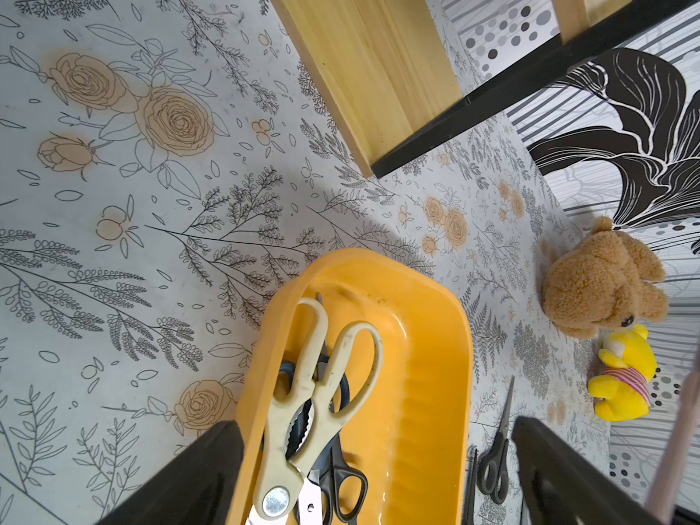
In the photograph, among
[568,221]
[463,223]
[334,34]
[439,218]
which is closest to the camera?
[334,34]

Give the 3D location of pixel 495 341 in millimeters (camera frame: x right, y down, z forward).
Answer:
(188, 95, 366)

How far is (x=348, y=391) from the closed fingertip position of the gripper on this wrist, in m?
0.125

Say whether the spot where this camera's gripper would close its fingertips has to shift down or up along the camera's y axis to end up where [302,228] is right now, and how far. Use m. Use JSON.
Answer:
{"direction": "up", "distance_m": 0.075}

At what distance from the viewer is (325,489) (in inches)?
8.03

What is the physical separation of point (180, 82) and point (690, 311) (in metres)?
1.011

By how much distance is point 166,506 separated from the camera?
6.8 centimetres

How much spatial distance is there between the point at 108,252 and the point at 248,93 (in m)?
0.130

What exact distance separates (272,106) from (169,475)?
0.219 metres

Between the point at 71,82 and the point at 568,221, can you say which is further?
the point at 568,221

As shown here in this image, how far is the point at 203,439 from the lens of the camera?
0.084 m

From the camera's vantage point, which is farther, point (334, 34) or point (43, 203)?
point (334, 34)

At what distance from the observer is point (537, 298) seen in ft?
1.475

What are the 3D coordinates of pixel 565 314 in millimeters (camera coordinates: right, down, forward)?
(321, 73, 417)

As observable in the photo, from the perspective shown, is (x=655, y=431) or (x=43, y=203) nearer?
(x=43, y=203)

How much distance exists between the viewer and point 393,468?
0.244m

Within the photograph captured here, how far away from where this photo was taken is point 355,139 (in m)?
0.253

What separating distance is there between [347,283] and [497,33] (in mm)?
403

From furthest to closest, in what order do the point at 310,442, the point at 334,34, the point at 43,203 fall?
the point at 334,34, the point at 310,442, the point at 43,203

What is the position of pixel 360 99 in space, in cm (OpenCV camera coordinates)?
(1.1, -13.4, 26.1)

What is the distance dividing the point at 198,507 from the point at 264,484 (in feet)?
0.353

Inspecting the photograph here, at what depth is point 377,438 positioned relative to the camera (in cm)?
24.3

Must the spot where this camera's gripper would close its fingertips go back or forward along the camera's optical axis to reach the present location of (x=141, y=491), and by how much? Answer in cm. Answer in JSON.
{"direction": "back", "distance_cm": 2.7}

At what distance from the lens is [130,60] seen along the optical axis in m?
0.178

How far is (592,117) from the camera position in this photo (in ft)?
1.395

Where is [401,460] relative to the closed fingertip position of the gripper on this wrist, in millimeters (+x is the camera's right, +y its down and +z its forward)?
(37, 104, 149)

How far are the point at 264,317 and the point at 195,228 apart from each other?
0.217 ft
